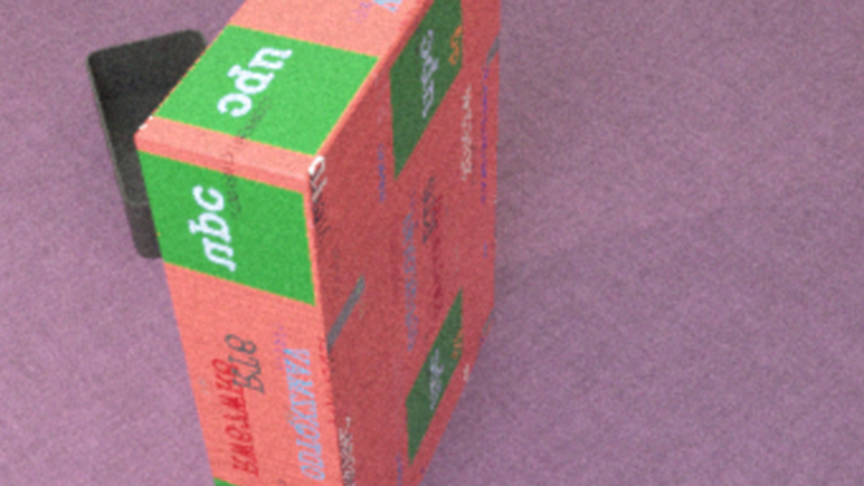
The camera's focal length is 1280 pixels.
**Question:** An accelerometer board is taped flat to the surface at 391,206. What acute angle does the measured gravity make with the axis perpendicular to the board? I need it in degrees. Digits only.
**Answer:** 90

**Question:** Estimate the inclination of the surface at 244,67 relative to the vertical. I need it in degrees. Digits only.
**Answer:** 90

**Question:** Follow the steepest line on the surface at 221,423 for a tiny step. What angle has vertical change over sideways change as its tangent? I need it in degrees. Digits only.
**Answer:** 90

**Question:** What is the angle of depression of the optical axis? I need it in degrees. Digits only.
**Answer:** 46

